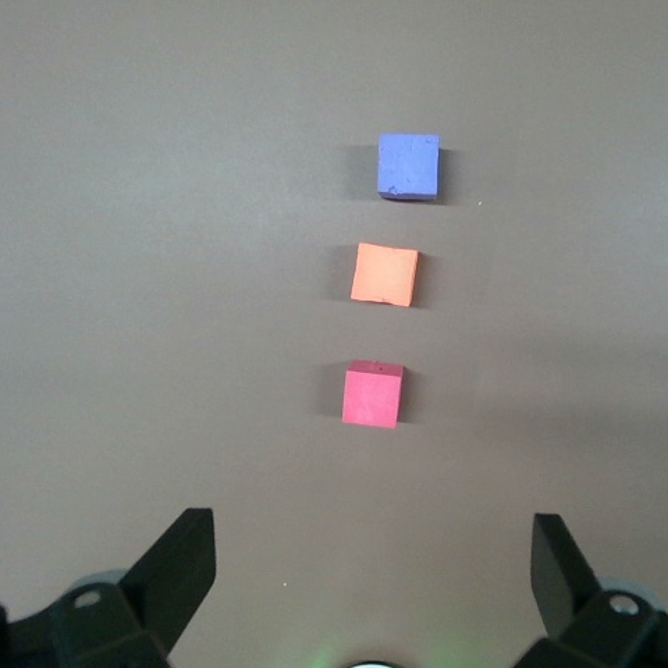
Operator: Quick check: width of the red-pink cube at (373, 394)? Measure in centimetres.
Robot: 6.1 cm
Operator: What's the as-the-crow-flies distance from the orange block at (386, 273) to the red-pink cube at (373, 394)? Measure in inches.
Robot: 5.2 in
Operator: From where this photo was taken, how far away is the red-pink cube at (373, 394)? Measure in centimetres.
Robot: 58.9 cm
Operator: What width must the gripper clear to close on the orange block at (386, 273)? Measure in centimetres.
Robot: 6.5 cm
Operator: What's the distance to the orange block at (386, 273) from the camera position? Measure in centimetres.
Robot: 57.0 cm
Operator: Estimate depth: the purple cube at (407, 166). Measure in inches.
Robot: 21.7 in
